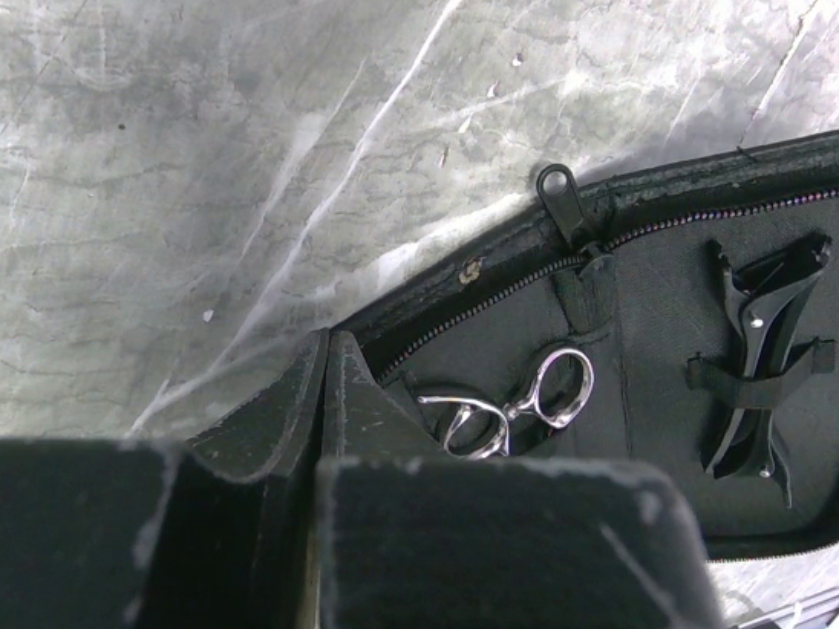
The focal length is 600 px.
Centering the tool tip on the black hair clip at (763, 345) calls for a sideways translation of 14.2 cm right.
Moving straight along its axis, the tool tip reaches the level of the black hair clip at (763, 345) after 2.7 cm.
